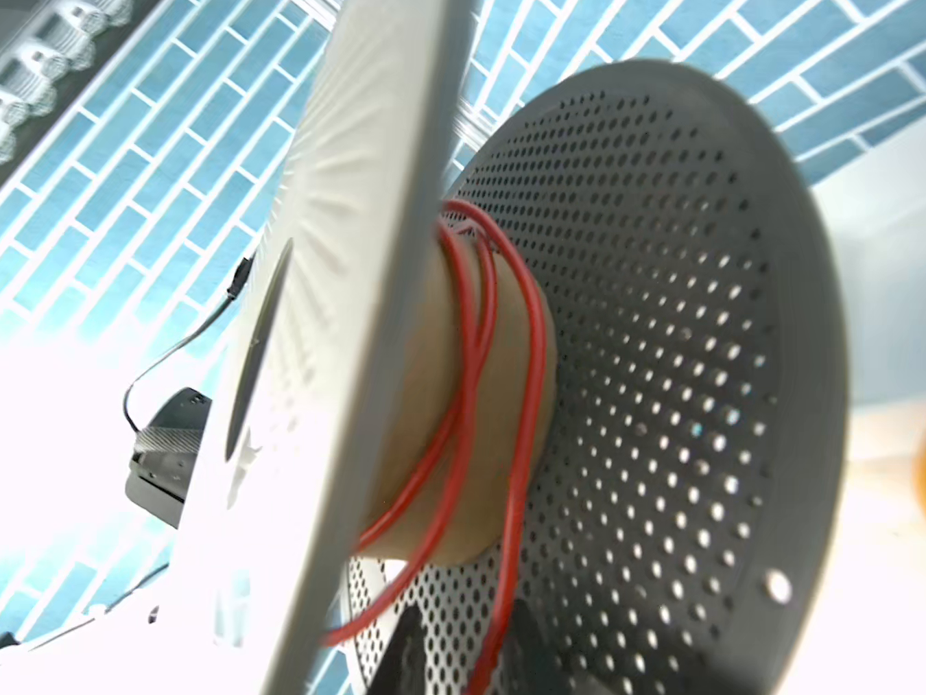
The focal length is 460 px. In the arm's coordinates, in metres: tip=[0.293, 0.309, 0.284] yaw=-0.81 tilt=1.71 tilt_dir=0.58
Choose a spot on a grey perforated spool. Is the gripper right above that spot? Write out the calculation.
Grey perforated spool: pixel (674, 251)
Going straight down, the gripper lands at: (494, 653)
Offset right in the picture ≈ 0.080 m
Offset up in the picture ≈ 0.012 m
Picture right, in the arm's axes = (cos(yaw), sin(yaw)) = (cos(-0.81), sin(-0.81)) = (0.689, -0.724)
Picture up, in the arm's axes = (-sin(yaw), cos(yaw)) = (0.724, 0.689)
Move = offset right · picture right + offset up · picture up = 0.080 · (0.689, -0.724) + 0.012 · (0.724, 0.689) = (0.064, -0.050) m
Goal = tip + move = (0.293, 0.309) + (0.064, -0.050) = (0.357, 0.259) m
Distance to move = √(0.064² + (-0.050)²) = 0.081 m
Lined up (within 0.02 m)? 0.081 ≥ 0.02, so no
